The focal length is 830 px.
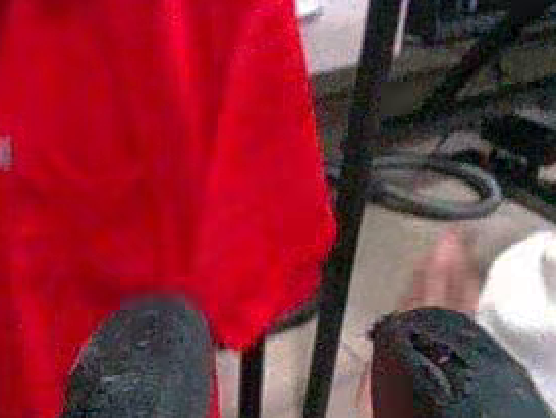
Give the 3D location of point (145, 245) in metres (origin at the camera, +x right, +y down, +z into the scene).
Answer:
(-0.081, 0.023, 0.500)

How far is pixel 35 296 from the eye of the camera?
526 millimetres

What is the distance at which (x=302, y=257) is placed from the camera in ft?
1.561

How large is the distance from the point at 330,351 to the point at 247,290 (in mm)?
536

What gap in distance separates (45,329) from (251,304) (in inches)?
6.03

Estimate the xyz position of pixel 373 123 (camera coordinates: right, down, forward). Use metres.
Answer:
(0.094, -0.085, 0.854)

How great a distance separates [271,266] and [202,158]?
73 mm

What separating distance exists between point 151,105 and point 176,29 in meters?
0.043

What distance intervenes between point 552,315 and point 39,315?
32.9 cm

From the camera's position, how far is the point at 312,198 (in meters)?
0.464

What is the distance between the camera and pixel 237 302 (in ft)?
1.575

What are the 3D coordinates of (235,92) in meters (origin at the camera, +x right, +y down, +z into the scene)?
(-0.023, -0.059, 0.433)

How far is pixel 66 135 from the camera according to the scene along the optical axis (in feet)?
1.550

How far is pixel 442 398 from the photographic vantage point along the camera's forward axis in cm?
7.6

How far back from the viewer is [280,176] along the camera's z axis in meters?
0.453

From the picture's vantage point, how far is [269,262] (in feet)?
1.552

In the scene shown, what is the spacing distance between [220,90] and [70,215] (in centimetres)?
13.3

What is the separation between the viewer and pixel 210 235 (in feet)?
1.524
